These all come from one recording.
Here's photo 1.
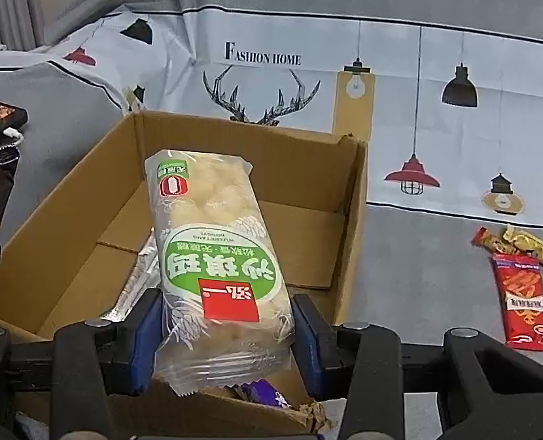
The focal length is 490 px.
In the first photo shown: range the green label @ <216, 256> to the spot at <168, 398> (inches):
7
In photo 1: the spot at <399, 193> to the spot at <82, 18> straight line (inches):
24
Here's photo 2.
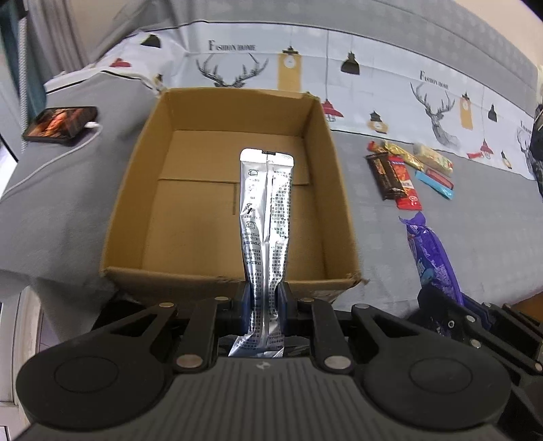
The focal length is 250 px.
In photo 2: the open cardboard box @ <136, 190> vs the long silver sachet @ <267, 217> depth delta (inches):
6
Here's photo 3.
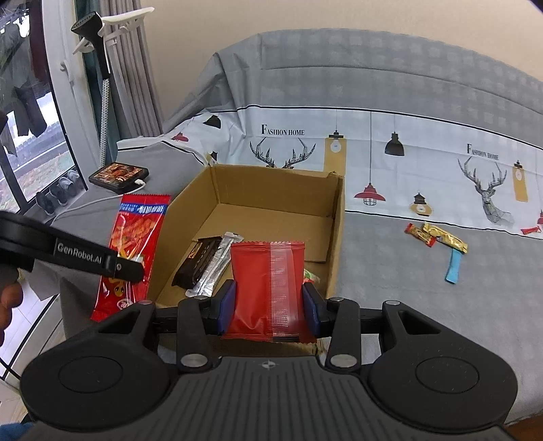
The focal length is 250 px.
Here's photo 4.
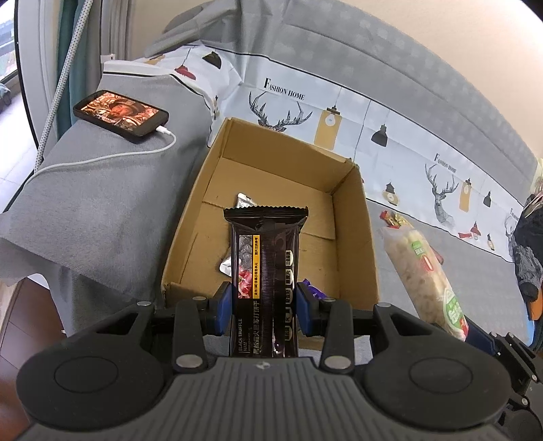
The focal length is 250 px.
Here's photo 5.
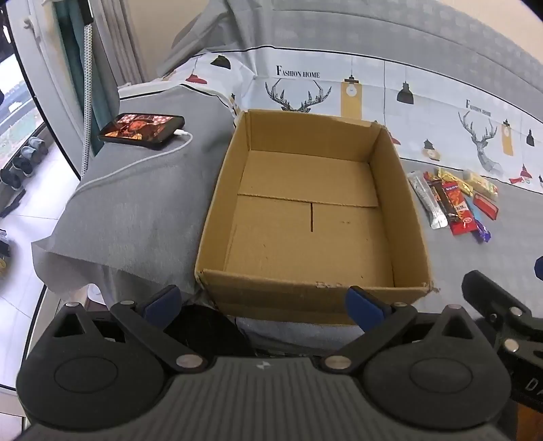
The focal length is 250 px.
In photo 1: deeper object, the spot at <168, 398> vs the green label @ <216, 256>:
spot at <168, 398>
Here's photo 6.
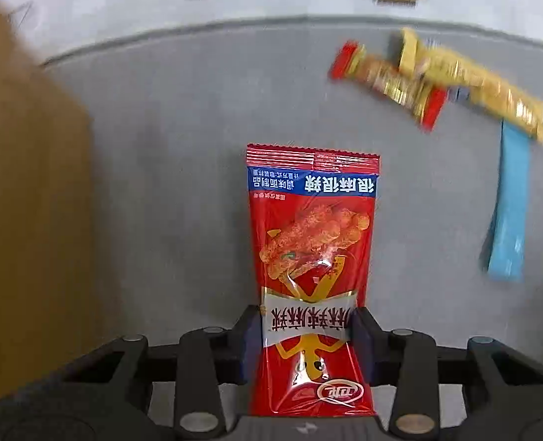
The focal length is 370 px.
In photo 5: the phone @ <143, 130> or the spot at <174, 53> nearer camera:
phone @ <143, 130>
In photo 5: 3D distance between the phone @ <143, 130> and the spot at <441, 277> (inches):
23
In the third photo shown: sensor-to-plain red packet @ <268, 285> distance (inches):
5
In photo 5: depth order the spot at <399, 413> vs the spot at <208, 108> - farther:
spot at <208, 108>
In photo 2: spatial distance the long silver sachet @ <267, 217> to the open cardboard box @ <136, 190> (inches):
9
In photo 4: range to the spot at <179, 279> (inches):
13
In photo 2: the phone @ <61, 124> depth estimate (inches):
11
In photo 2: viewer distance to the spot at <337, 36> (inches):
20
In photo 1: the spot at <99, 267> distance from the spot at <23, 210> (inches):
4
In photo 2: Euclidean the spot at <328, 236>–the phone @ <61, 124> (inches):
17
